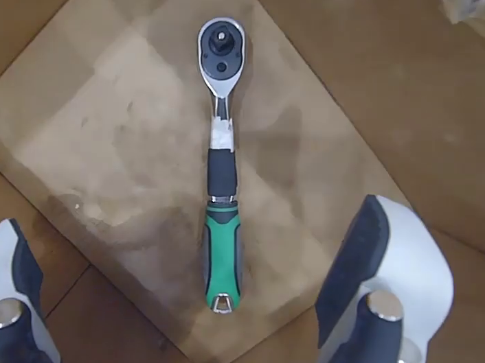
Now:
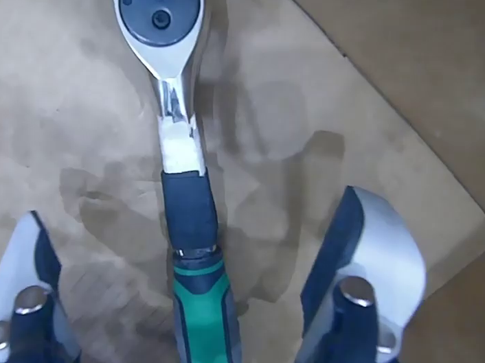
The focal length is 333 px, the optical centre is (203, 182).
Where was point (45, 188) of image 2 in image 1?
[115, 178]
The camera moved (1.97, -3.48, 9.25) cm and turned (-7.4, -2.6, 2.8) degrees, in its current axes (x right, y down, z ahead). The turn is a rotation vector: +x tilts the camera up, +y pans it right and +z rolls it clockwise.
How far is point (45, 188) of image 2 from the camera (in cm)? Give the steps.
Same point in image 1: (115, 178)
Lens distortion: small
With the camera's turn undone = (115, 178) rotated by (7.4, 2.6, -2.8) degrees = (129, 139)
Disparity in x = 129 - 45 = 84 px
Pixels from centre = 129 - 203 = -74 px
Depth = (focal length * move right - pixels from centre * move ahead) / disparity = (333 * 1.97 - (-74) * 9.25) / 84 = (656.01 - (-684.5)) / 84 = 1340.51 / 84 = 16.0 cm
